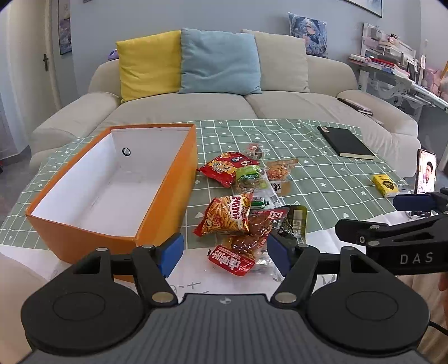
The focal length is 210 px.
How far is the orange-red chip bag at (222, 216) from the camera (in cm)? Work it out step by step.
True size ≈ 5.4 cm
Opposite edges: (221, 197), (224, 232)
Apparent size = √((224 − 221)² + (232 − 197)²) = 35 px
Depth = focal length × true size ÷ apparent size = 210 × 5.4 ÷ 35 = 32.4 cm
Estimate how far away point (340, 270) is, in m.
0.070
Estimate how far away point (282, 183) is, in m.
0.415
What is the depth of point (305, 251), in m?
0.093
